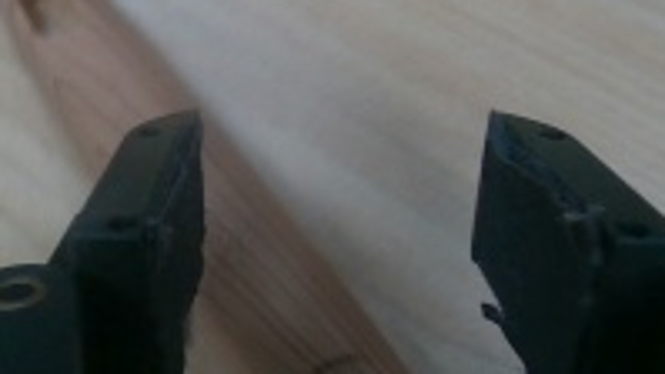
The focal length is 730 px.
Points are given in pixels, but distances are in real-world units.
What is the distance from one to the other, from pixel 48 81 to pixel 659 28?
135 mm

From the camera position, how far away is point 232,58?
152mm

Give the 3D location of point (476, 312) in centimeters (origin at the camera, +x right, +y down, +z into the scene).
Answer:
(2.6, 2.3, 14.0)

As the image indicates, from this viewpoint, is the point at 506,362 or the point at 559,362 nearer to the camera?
the point at 559,362

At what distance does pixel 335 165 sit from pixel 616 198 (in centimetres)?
7.3

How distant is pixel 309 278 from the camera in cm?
13.3

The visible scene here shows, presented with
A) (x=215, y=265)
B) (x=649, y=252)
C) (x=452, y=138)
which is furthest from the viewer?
(x=452, y=138)

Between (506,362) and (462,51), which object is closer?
(506,362)

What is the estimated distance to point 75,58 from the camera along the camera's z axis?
0.480 ft

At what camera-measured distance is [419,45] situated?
159 millimetres

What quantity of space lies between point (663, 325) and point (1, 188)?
11.4 cm

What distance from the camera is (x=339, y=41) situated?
0.514 ft

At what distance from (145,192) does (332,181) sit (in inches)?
2.77

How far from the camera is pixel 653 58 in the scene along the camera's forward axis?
0.546 feet

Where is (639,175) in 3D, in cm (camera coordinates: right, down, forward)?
(6.3, -0.3, 15.5)

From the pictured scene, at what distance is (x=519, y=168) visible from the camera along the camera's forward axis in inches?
3.52

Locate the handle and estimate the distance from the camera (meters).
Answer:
(95, 68), 0.146 meters

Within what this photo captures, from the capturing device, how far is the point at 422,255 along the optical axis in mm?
143
